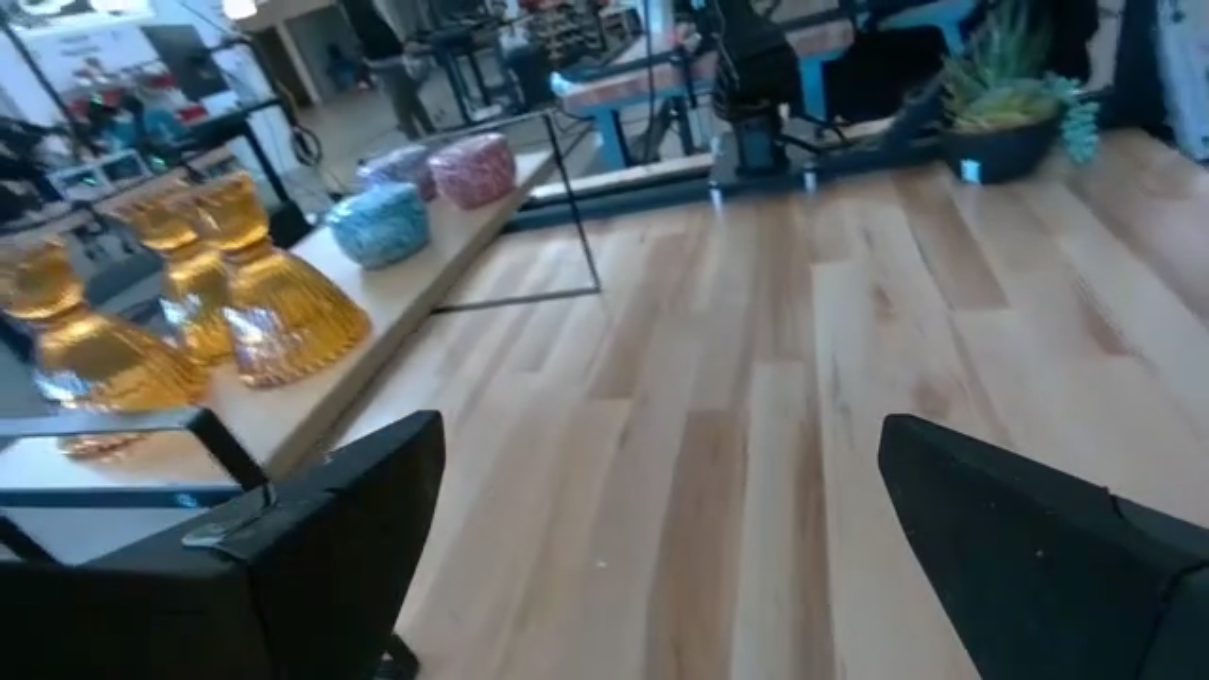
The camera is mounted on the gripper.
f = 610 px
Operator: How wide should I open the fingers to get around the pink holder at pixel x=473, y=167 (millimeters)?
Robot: 59 mm
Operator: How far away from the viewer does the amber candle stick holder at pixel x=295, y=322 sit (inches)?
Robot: 11.6 in
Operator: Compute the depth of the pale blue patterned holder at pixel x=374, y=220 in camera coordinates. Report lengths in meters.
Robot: 0.385 m
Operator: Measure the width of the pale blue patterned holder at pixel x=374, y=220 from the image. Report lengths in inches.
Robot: 2.4 in
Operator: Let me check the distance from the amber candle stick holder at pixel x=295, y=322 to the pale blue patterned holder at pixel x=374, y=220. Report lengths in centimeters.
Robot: 11.2 cm
